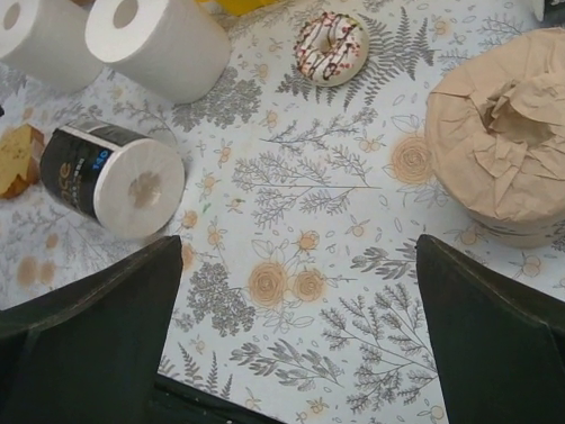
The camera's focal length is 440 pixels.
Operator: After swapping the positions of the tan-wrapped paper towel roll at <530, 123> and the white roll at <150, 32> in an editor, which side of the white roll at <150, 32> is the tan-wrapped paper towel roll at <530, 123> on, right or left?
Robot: left
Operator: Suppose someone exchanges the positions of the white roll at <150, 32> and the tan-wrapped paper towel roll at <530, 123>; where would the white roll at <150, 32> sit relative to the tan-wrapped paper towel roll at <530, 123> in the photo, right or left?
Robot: right
